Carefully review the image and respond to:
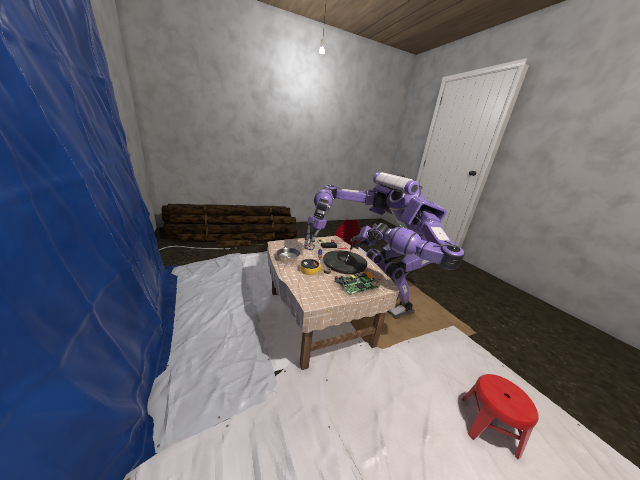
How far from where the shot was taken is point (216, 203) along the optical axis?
3015 millimetres

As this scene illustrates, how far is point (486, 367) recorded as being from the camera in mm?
1410

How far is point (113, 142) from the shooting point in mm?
1326

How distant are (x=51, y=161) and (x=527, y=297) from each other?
3.324 m

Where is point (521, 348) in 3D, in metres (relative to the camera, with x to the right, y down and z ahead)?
(1.391, 0.749, 1.593)

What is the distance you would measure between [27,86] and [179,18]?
234.9 cm

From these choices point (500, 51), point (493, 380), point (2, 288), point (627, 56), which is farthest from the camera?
point (500, 51)

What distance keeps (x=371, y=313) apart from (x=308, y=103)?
2802mm

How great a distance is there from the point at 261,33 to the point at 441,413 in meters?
3.616

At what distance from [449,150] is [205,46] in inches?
115.96

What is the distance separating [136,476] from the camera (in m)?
0.816

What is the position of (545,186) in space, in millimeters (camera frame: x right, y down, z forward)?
(2068, -491, 2117)

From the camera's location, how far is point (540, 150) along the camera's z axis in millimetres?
2131

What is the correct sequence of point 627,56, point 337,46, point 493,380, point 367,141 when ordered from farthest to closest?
point 367,141, point 337,46, point 627,56, point 493,380

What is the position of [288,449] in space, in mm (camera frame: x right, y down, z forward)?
(-127, 842, 927)

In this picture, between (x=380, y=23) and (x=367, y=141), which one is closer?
(x=380, y=23)

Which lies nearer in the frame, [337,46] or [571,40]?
[571,40]

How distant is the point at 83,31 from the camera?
1.179m

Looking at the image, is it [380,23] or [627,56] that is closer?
[627,56]

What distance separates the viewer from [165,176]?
2.679m

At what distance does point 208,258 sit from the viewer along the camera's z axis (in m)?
2.285

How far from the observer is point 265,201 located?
10.705ft

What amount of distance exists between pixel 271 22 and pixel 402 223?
268.6 centimetres
